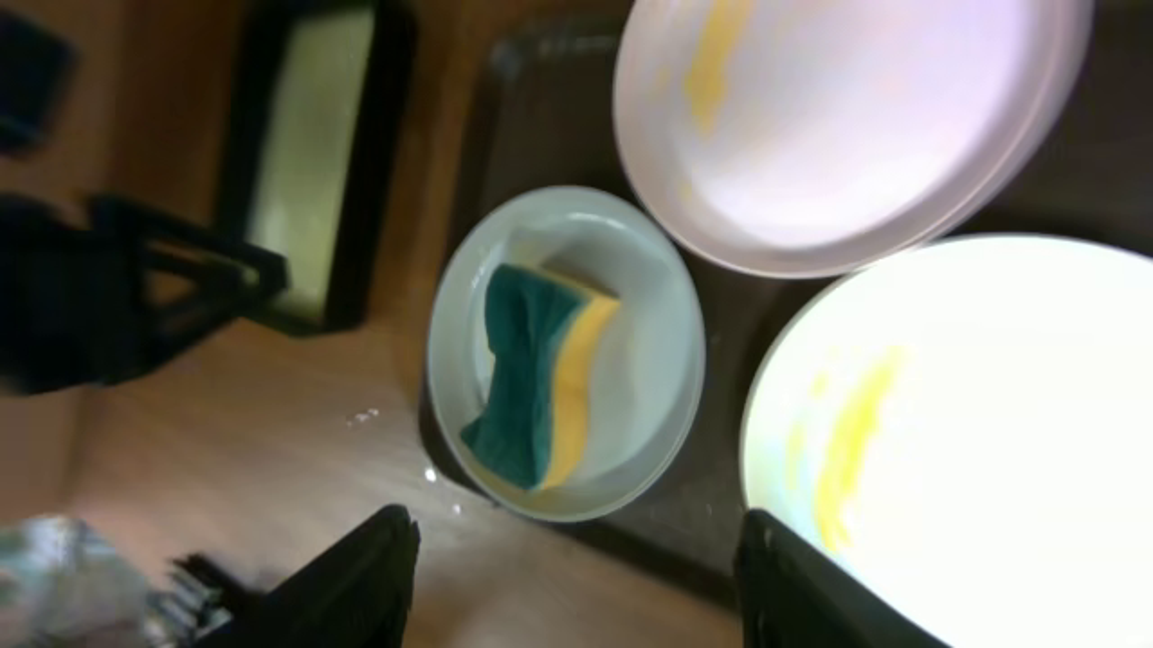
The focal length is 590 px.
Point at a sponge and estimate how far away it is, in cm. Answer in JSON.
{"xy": [546, 314], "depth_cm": 32.2}
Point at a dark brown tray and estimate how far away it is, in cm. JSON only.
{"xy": [537, 135], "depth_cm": 38.3}
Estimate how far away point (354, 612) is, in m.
0.073
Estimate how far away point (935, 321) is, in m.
0.249
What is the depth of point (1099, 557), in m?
0.218
